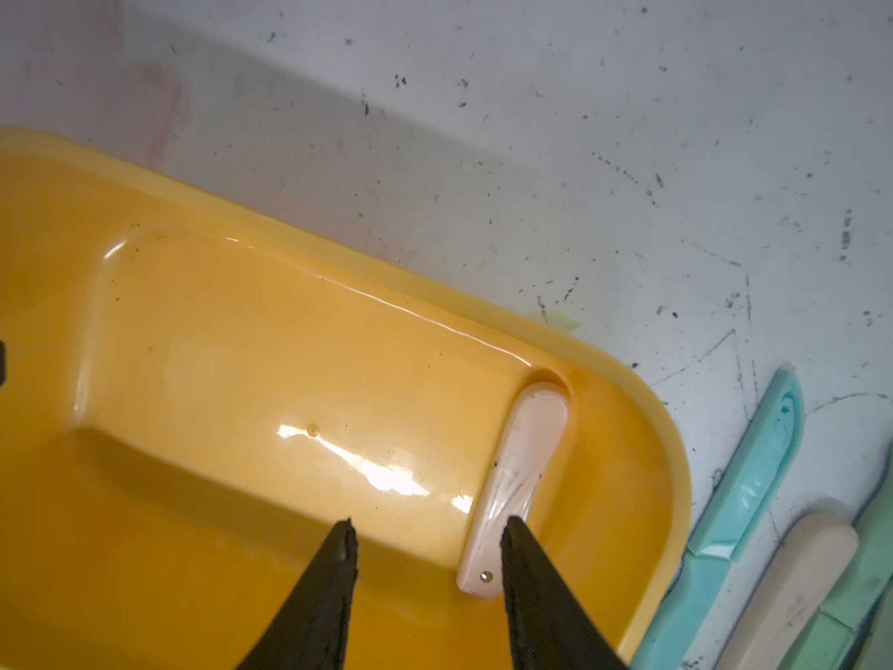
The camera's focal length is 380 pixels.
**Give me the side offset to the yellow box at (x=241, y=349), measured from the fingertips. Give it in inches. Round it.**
3 inches left

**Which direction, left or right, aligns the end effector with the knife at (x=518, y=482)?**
Right

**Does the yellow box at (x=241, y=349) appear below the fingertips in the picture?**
No

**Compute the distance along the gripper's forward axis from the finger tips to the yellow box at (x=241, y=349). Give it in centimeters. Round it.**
Roughly 8 centimeters

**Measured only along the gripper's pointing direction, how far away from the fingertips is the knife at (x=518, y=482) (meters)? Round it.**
Roughly 0.06 meters

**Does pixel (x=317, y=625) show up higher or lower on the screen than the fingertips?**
Lower

